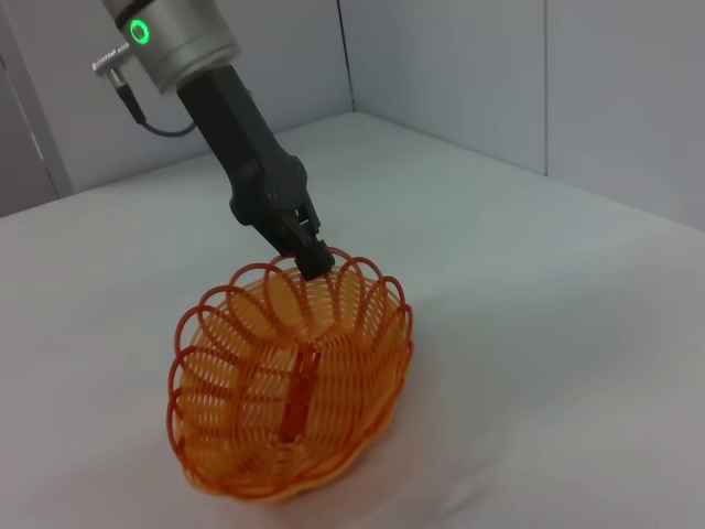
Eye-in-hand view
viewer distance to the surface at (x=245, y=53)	85.8 cm.
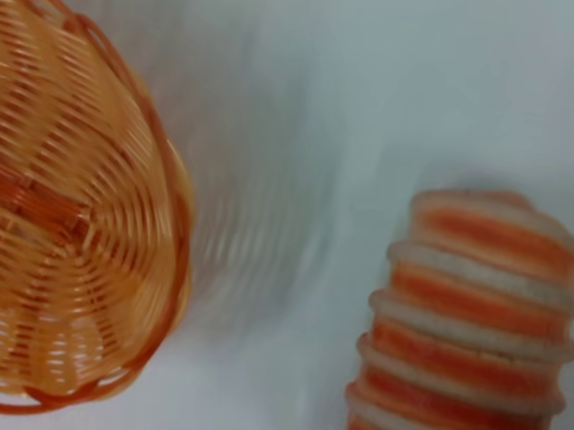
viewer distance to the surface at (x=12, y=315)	21.3 cm.
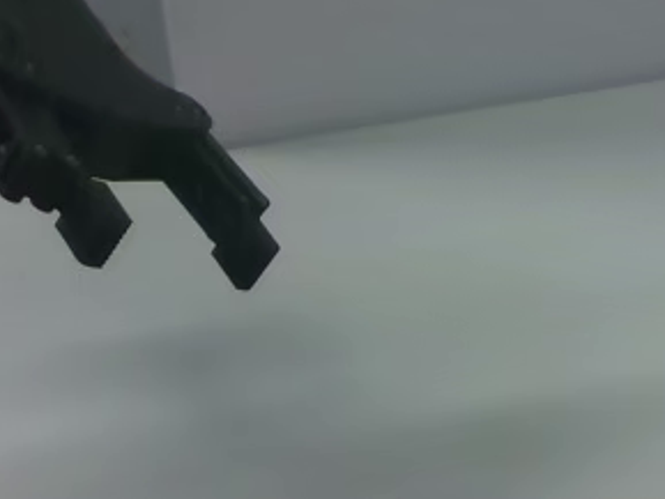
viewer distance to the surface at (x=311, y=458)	51.5 cm.
